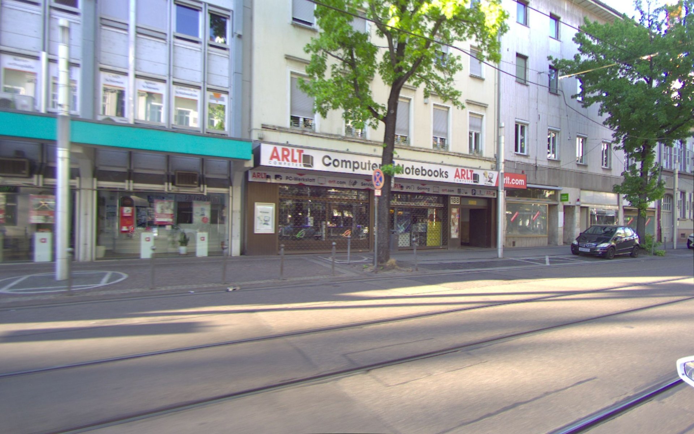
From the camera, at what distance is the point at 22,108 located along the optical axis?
32.8 feet

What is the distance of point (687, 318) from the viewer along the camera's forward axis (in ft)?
19.5

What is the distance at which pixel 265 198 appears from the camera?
553 inches

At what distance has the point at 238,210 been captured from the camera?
13.7 m

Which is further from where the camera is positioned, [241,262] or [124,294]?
[241,262]

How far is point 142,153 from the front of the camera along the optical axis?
10.1 metres

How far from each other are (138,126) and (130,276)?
215 inches

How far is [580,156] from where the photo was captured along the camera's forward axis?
2539 centimetres

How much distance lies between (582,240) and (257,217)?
1593 centimetres

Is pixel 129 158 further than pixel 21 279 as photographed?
Yes

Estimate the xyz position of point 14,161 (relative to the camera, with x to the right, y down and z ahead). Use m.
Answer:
(-10.11, -1.69, 10.74)

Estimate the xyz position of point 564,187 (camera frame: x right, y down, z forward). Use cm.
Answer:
(1456, -208, 2416)

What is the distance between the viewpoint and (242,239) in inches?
561

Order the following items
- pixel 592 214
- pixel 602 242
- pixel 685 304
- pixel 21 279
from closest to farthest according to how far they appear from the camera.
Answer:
pixel 685 304 < pixel 21 279 < pixel 602 242 < pixel 592 214

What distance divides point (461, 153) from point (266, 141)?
35.6 ft

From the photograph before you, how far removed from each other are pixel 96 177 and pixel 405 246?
13.3 m

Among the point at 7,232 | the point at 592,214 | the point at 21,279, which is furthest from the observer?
the point at 592,214

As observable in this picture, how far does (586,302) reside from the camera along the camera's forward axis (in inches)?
279

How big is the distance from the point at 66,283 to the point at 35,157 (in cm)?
491

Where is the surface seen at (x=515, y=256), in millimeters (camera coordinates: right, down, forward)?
(7816, 1654, 16729)

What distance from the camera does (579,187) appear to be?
25.2 m

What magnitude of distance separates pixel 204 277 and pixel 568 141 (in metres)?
24.8

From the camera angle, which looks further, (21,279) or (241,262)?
(241,262)
